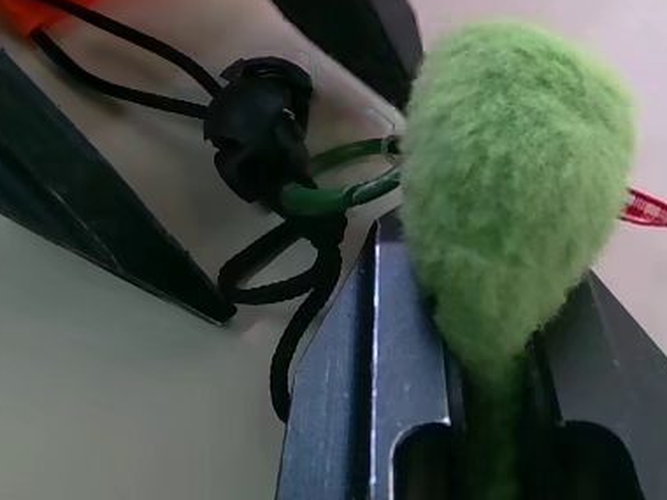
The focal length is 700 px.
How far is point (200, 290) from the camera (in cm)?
10.5
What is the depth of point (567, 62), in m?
0.07
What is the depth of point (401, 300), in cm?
6.8
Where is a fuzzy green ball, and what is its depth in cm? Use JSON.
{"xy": [516, 178], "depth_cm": 6.3}
